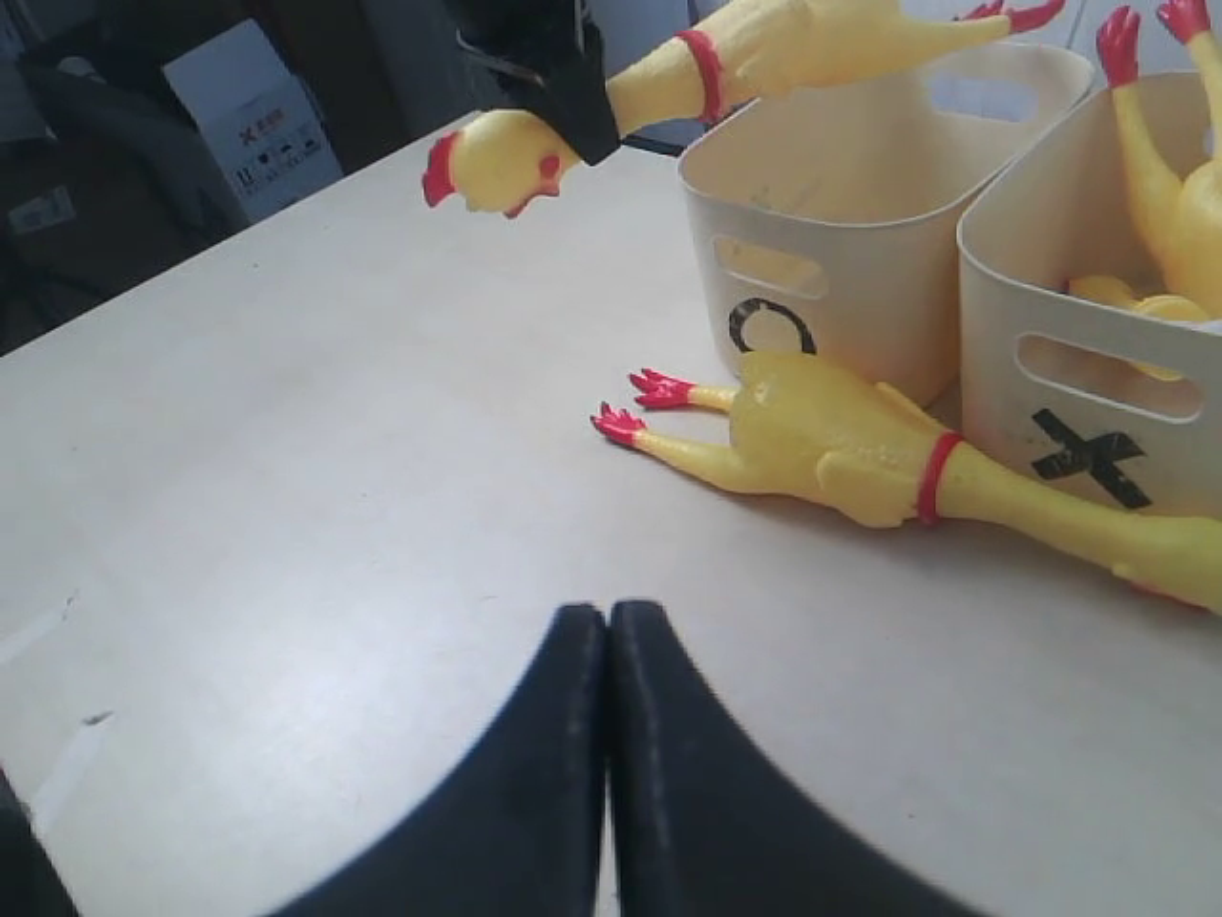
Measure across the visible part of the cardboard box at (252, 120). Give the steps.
Physical size ≈ 21.7 cm
Edges: (205, 143), (308, 94)
Size in the image = √((308 − 205)² + (143 − 94)²) = 114 px
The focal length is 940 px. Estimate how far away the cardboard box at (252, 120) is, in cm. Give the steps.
Depth = focal length × physical size ÷ size in the image = 940 × 21.7 ÷ 114 = 178.9 cm
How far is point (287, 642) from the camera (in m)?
0.525
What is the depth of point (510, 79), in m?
0.459
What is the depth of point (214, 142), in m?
1.638
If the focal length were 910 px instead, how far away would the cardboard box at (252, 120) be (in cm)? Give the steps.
Depth = focal length × physical size ÷ size in the image = 910 × 21.7 ÷ 114 = 173.2 cm
